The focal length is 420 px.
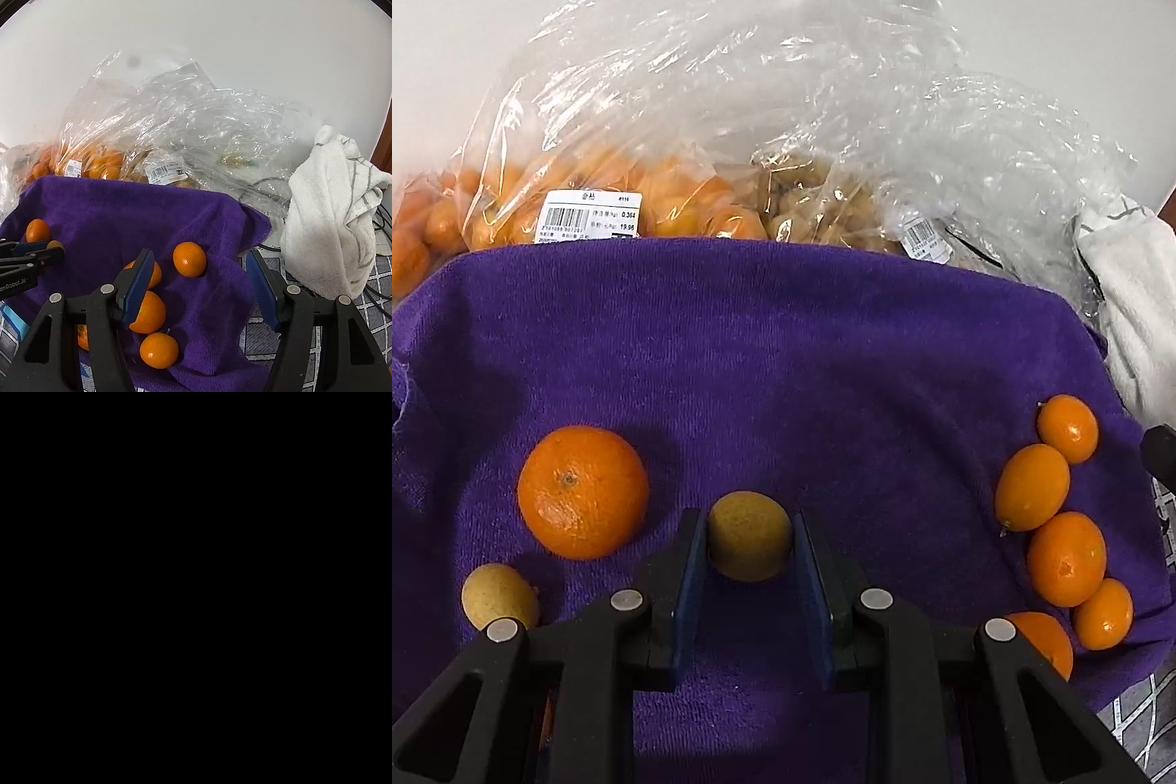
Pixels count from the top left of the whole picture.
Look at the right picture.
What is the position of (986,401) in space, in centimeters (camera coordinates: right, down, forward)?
(9.9, 0.4, 18.6)

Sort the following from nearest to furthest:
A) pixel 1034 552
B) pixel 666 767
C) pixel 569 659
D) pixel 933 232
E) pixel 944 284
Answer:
pixel 569 659, pixel 666 767, pixel 1034 552, pixel 944 284, pixel 933 232

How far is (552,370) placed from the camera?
5.86 inches

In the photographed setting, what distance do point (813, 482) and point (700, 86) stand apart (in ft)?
0.71

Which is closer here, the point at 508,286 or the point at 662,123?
the point at 508,286

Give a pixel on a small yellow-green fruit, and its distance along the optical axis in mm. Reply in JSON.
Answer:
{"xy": [748, 536], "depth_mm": 110}

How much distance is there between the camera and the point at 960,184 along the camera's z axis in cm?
22.8

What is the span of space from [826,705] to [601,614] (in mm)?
87

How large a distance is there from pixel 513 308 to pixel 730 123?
15.7 centimetres

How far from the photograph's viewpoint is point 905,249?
199mm

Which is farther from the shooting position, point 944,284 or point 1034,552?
point 944,284

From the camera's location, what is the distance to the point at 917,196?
0.667 ft

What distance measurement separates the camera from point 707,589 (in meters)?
0.12

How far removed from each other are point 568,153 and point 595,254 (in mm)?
90

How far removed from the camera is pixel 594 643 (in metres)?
0.06

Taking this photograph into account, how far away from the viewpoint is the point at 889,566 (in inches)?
5.37

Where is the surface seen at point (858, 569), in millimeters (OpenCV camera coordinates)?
(18, 41, 89)

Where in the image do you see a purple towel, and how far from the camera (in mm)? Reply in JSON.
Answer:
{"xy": [756, 366], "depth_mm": 170}

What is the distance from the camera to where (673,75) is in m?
0.17
